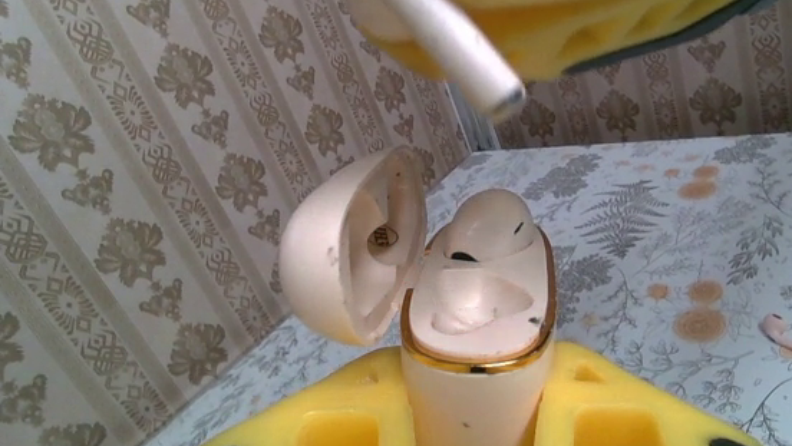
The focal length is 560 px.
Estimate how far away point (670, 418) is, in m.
0.065
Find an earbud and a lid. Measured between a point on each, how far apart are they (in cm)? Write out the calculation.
Earbud: pixel (492, 225), depth ≈ 9.3 cm
Lid: pixel (378, 261), depth ≈ 9.2 cm
Offset across the image ≈ 2.0 cm
Depth offset = 9.3 − 9.2 = 0.1 cm
Distance = √(offset across the image² + depth offset²) = √(2.0² + 0.1²) = 2.0 cm
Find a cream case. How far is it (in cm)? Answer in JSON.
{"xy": [474, 293], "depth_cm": 8.2}
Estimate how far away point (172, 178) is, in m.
0.599
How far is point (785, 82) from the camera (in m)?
0.694
